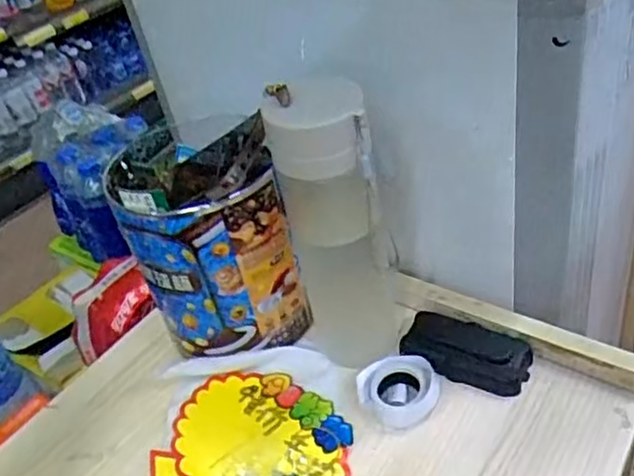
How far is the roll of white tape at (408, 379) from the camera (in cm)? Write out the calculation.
Endpoints: (356, 391), (441, 391)
Physical span ≈ 7.0 cm
Span in pixels = 441 - 356 = 85 px
Focal length ≈ 640 px
Distance from the camera = focal length × physical span / span in pixels = 640 × 7.0 / 85 = 52.7 cm
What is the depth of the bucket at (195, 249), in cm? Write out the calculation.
Endpoints: (174, 127), (235, 353)
Physical span ≈ 20.2 cm
Span in pixels = √((235 - 174)² + (353 - 127)²) = 234 px
Distance from the camera = focal length × physical span / span in pixels = 640 × 20.2 / 234 = 55.2 cm
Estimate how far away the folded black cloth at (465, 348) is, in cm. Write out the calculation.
Endpoints: (405, 333), (529, 378)
Physical span ≈ 11.4 cm
Span in pixels = √((529 - 405)² + (378 - 333)²) = 132 px
Distance from the camera = focal length × physical span / span in pixels = 640 × 11.4 / 132 = 55.3 cm
